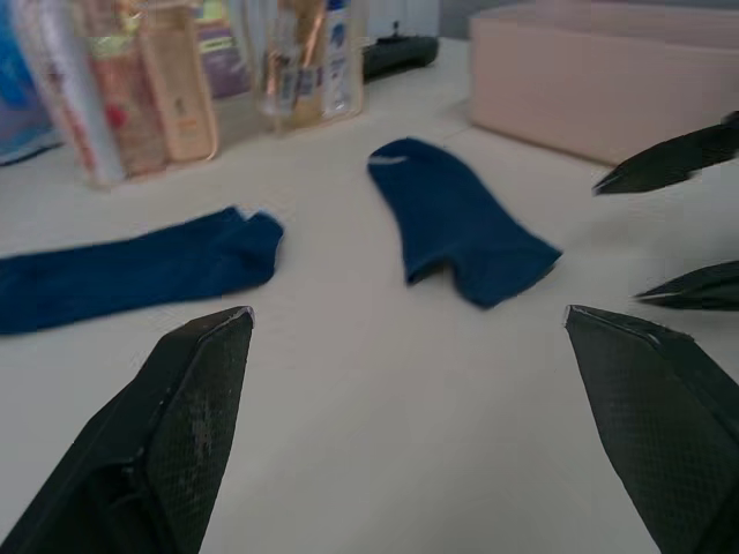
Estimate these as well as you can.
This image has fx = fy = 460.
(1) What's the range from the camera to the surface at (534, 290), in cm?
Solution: The depth is 25.9 centimeters.
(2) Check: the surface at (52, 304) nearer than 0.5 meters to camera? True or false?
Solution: True.
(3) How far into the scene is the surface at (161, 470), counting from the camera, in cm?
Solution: That's 5.8 centimeters.
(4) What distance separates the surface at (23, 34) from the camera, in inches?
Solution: Somewhere near 12.6 inches.
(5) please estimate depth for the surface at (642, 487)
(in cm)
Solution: 7.4 centimeters from the camera.
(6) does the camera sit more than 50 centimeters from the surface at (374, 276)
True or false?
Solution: False.
